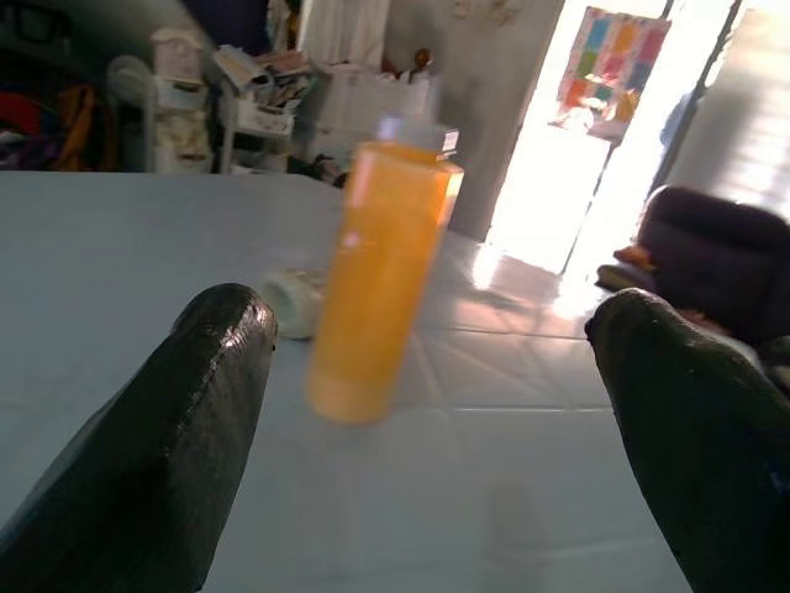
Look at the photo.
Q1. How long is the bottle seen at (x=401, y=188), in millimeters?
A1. Around 169 millimeters, longest side.

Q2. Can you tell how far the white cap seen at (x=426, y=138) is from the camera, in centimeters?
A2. It's 24 centimeters away.

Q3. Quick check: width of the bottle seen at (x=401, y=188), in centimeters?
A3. 5 centimeters or so.

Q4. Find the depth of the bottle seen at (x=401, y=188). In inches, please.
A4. 9 inches, roughly.

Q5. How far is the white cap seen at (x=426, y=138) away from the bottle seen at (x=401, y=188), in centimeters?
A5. About 3 centimeters, straight-line.

